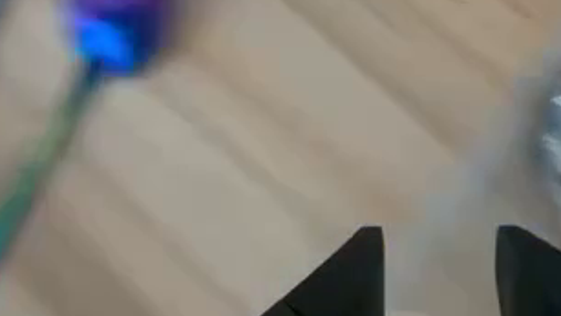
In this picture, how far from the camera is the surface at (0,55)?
25.0 centimeters
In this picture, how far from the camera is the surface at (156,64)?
23.3 centimeters
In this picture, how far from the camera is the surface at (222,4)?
22.8 centimeters
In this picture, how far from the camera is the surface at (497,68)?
19.9 centimeters
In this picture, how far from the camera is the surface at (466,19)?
20.3 centimeters
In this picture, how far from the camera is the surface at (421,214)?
20.4 centimeters
